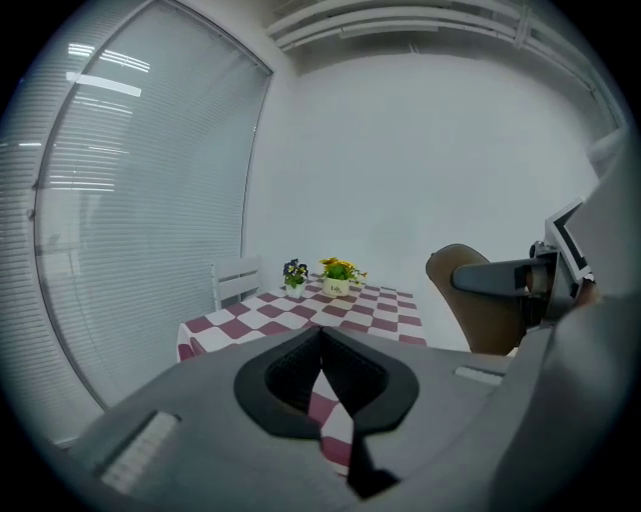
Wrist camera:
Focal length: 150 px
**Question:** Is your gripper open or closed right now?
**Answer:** Its fingertips look closed together

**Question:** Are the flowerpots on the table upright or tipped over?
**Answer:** Upright

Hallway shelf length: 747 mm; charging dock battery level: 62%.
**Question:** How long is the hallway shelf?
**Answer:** 747 mm

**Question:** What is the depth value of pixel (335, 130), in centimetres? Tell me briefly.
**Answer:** I'd estimate 86.0 cm.

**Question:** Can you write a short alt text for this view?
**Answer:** A gripper faces a table with a checkered cloth and two small pots of flowers beside a wall of blinds.

